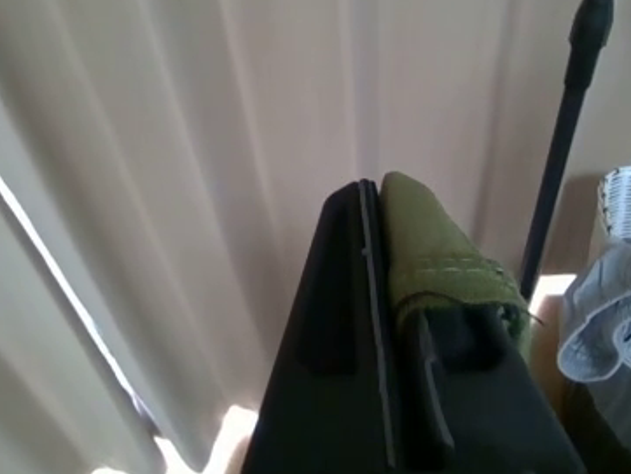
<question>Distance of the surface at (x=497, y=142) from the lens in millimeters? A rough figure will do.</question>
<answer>856 millimetres</answer>
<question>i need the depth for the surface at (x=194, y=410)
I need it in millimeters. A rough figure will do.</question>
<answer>971 millimetres</answer>
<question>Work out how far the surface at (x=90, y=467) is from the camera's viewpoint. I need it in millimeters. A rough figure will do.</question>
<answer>1032 millimetres</answer>
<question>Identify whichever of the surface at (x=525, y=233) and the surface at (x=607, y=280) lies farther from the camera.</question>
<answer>the surface at (x=525, y=233)</answer>
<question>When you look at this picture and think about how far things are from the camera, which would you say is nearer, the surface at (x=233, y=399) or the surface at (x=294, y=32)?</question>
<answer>the surface at (x=294, y=32)</answer>
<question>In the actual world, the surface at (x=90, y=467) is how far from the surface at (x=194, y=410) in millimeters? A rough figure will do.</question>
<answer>241 millimetres</answer>
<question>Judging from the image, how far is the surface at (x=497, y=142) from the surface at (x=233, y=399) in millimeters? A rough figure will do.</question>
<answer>642 millimetres</answer>
